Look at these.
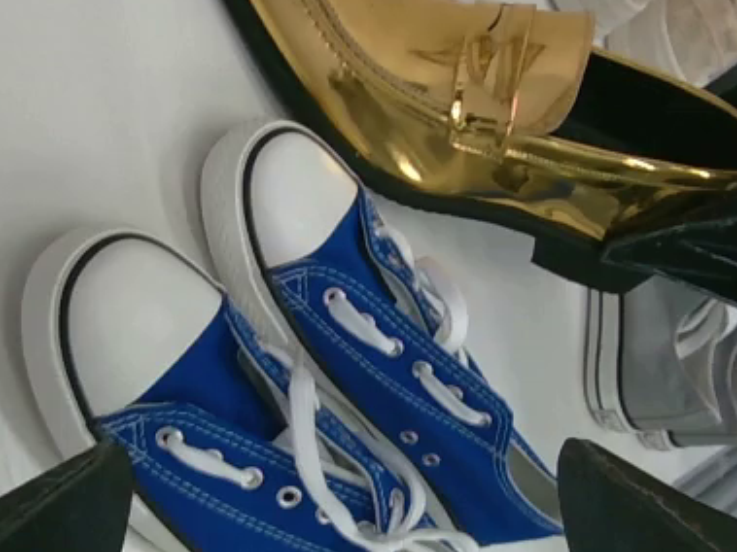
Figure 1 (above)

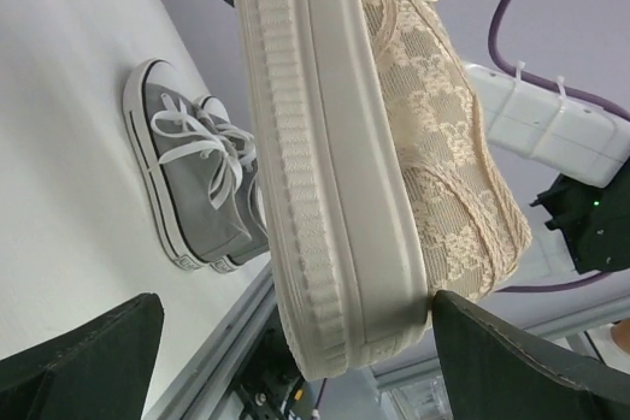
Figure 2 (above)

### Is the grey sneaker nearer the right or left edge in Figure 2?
left

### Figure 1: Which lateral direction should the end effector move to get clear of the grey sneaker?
left

